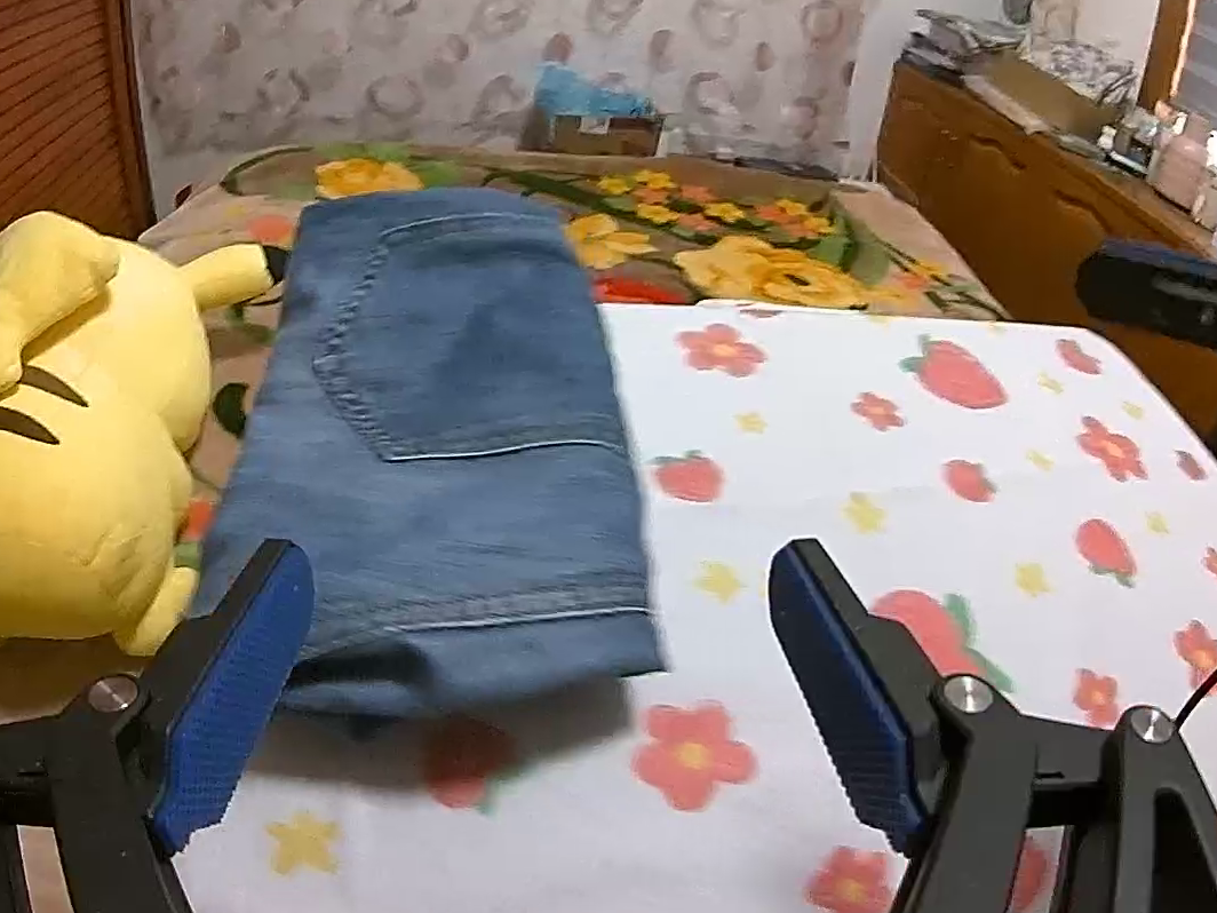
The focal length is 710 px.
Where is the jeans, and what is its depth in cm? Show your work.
Position in the image: (432, 453)
Endpoints: (228, 477), (625, 427)
Apparent size = √((625 - 228)² + (477 - 427)²) = 400 px
True size ≈ 16.1 cm
Depth = focal length · true size / apparent size = 710 · 16.1 / 400 = 28.6 cm
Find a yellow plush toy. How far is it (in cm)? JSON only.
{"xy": [66, 442], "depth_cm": 38.6}
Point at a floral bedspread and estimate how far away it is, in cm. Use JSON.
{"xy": [741, 236], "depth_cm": 117.8}
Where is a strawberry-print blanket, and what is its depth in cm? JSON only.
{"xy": [959, 522], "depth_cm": 30.4}
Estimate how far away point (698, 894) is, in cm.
17.2
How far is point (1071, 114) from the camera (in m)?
1.342
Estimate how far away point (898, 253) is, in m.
1.213
